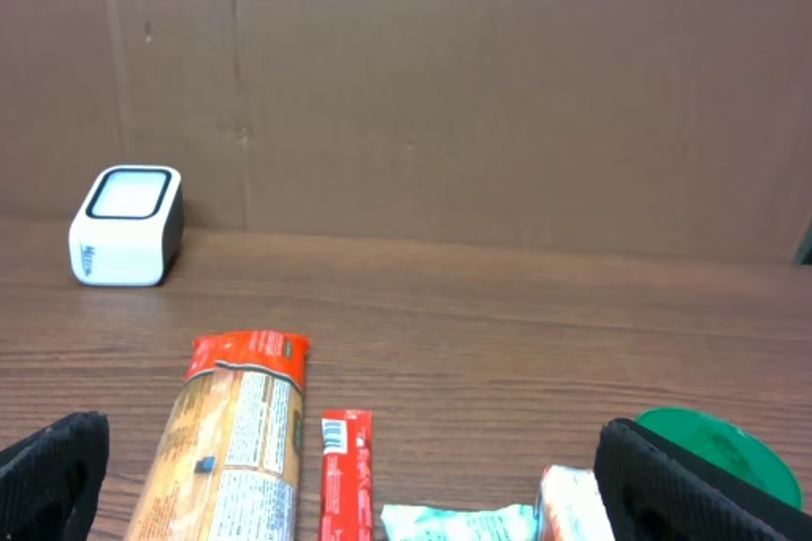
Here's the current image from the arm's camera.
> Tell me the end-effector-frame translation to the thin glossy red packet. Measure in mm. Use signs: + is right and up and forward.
[-3, -170, +122]
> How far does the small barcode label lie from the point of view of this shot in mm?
338
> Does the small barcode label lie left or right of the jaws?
left
